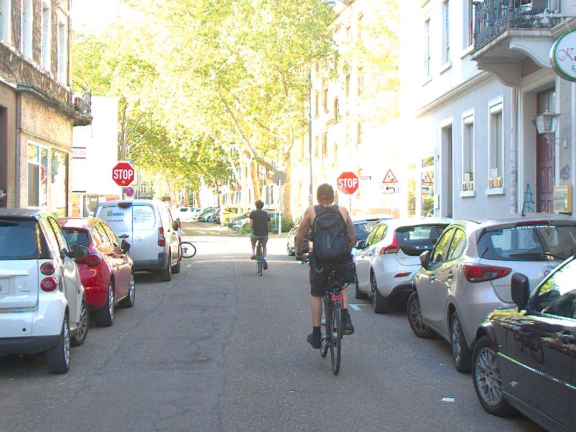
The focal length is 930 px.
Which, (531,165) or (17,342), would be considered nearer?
(17,342)

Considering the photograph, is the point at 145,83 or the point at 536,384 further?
the point at 145,83

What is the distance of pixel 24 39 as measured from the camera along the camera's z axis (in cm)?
2601

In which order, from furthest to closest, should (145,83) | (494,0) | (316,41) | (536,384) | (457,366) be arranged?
(145,83) > (316,41) > (494,0) > (457,366) > (536,384)

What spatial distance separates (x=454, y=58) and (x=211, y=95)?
33.2 metres

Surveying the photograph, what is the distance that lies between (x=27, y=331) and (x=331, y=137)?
6115cm

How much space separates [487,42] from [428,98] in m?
11.0

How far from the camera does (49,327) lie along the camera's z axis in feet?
28.3

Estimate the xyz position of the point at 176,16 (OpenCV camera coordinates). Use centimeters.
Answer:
(-684, -1164, 5648)

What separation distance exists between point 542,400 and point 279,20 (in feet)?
191

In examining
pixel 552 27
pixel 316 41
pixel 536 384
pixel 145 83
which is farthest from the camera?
pixel 145 83

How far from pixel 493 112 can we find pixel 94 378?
51.5ft

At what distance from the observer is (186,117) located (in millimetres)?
61242

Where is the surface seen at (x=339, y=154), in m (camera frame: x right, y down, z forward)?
(3.67, -4.19, 66.14)

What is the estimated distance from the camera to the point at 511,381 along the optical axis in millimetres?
6985

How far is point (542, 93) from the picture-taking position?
19564 millimetres

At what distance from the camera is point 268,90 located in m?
60.6

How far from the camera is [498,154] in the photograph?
22108 millimetres

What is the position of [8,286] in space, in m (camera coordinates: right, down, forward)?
(-2.62, 0.63, 8.64)

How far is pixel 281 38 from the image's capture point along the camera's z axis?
179 feet

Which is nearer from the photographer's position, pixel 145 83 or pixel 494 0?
pixel 494 0

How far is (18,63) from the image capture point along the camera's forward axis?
2440 centimetres

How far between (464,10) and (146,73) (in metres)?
38.4
